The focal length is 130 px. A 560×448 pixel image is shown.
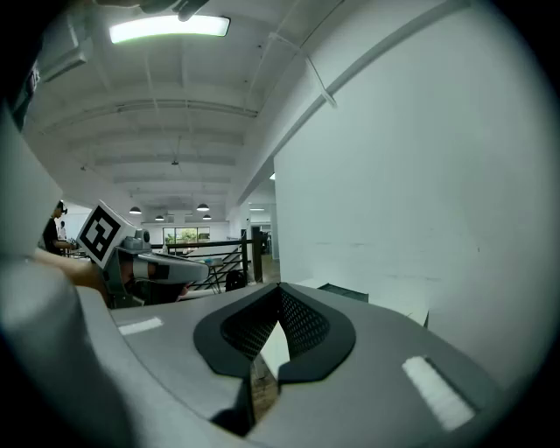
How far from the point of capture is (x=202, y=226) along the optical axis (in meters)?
4.935

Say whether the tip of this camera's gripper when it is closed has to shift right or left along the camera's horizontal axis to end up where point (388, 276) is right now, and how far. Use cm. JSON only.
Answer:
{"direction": "right", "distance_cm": 51.4}

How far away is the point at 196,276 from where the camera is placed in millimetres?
161

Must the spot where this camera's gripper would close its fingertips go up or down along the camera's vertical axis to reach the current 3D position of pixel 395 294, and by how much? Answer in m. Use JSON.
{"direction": "down", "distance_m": 0.287}

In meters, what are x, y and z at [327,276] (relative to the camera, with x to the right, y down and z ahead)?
(0.324, 0.383, 0.848)

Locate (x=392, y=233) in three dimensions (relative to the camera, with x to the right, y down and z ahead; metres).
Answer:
(0.503, 0.056, 0.491)

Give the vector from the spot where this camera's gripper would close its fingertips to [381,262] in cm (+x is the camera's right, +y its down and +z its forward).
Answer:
(49.0, 15.1, 42.5)

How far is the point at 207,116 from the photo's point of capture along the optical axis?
213.2 cm

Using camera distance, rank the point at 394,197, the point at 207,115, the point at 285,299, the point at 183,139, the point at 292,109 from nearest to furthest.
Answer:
1. the point at 285,299
2. the point at 394,197
3. the point at 292,109
4. the point at 207,115
5. the point at 183,139

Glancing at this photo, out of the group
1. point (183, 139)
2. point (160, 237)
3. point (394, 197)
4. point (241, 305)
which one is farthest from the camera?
point (160, 237)

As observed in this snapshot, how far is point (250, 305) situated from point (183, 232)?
611.7 centimetres

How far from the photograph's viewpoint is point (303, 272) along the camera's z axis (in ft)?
3.596

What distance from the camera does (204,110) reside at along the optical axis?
5.642ft

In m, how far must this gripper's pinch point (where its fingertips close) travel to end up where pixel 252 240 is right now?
2.454

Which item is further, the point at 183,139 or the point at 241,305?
the point at 183,139

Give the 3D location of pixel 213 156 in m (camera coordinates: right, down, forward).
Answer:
(-2.115, -2.019, 3.627)

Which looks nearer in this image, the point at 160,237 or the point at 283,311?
the point at 283,311

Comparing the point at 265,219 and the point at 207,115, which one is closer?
the point at 207,115

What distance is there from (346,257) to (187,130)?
3782mm

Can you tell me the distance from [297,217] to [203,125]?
307.1 cm

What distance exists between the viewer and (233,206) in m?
4.381

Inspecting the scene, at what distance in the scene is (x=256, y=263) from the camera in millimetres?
2429

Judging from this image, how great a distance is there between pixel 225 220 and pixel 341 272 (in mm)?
5128

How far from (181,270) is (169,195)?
6248mm

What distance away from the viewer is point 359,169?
2.060ft

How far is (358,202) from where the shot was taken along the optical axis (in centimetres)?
64.9

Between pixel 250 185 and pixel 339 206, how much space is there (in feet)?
7.272
